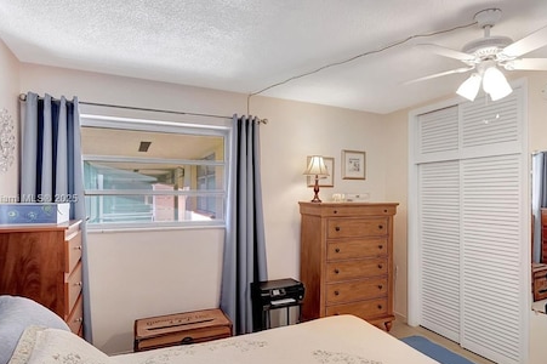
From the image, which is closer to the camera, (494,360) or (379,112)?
(494,360)

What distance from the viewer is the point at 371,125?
13.4ft

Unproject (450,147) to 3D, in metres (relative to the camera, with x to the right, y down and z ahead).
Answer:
(1.81, -0.35, 3.28)

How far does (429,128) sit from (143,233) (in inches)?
121

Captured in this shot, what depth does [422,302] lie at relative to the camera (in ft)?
11.7

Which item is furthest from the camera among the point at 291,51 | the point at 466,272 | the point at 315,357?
the point at 466,272

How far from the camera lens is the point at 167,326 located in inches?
109

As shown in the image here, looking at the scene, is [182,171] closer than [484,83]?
No

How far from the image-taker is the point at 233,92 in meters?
3.47

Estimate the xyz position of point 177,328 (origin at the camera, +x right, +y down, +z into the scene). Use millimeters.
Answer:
(-754, 1178, 2746)

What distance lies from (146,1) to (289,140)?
199 cm

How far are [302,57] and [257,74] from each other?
1.70ft

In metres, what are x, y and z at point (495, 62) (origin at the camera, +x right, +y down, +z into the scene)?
(1.25, -0.67, 1.81)

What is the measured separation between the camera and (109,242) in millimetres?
3069

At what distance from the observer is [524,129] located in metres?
2.57

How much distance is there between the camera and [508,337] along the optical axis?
2.62m

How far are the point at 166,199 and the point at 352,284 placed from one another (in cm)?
200

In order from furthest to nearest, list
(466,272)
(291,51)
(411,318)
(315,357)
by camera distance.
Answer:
(411,318), (466,272), (291,51), (315,357)

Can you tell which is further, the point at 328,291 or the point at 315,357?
the point at 328,291

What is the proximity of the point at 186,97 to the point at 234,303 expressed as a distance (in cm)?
199

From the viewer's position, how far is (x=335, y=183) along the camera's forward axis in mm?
3850

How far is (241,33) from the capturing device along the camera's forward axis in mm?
2212

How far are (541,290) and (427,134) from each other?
73.3 inches
